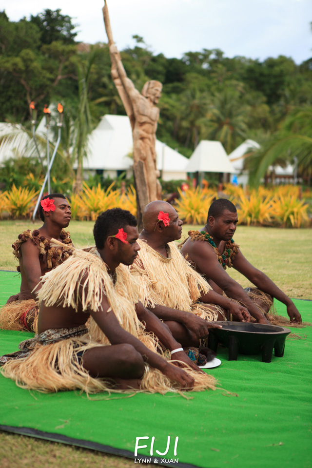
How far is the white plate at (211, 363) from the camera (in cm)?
309.4
